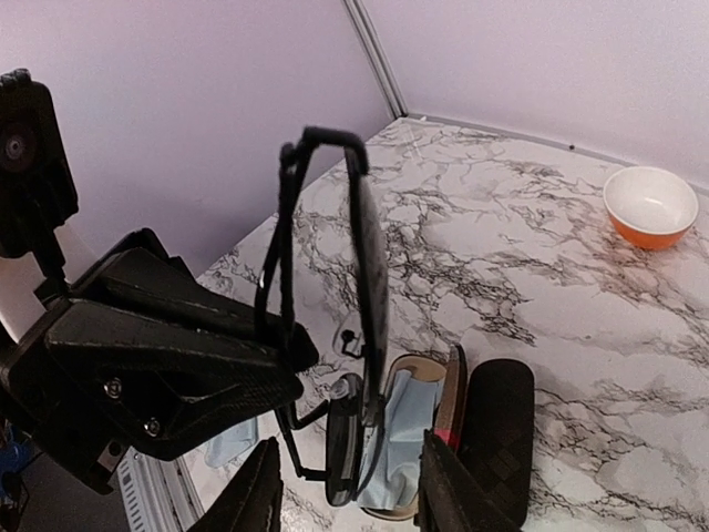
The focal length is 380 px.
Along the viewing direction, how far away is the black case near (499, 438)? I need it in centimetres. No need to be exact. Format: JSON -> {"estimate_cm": 26}
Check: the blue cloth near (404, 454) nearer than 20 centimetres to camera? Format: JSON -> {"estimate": false}
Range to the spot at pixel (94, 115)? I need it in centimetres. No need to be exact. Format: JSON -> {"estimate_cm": 53}
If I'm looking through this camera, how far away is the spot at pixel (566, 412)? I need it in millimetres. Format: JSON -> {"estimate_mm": 283}
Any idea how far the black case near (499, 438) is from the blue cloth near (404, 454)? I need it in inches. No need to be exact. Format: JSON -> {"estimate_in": 3}
